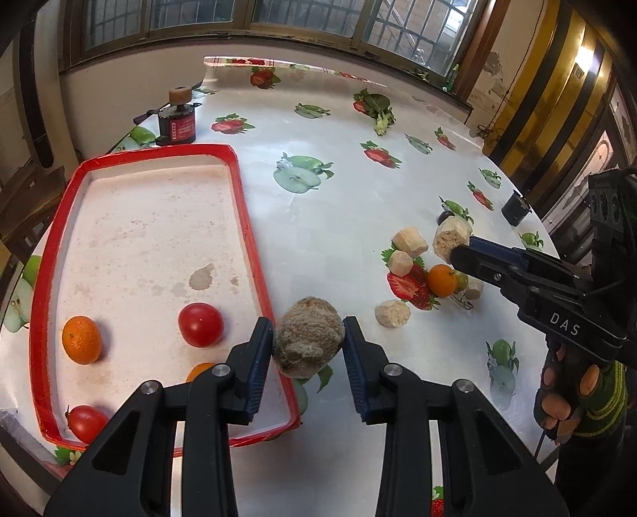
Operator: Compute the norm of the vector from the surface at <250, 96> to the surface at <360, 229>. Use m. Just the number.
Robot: 0.431
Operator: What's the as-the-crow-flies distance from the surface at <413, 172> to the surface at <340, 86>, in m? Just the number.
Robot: 0.322
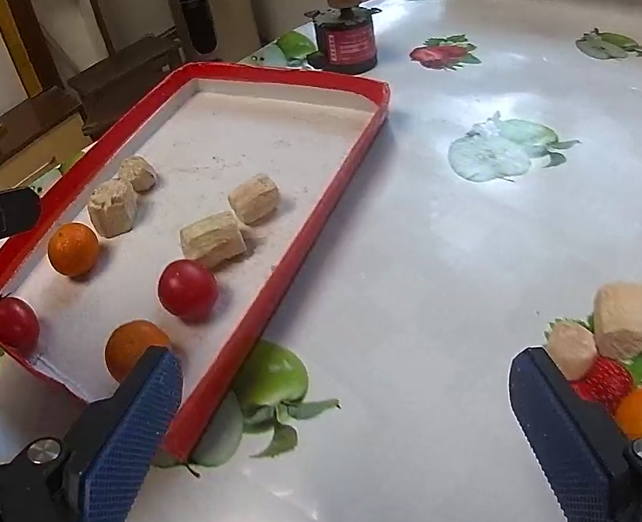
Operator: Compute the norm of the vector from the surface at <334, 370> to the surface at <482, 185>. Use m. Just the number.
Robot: 0.158
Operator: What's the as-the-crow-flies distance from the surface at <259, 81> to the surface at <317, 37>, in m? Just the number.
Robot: 0.080
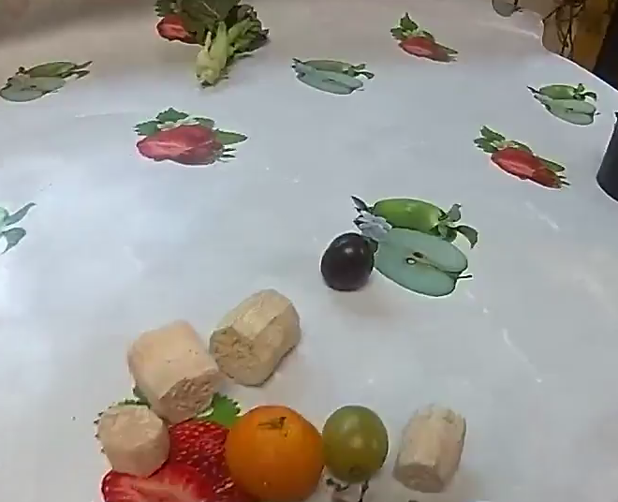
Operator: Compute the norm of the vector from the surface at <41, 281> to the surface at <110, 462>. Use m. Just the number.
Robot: 0.106
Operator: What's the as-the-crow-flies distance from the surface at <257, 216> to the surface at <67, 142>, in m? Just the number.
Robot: 0.139
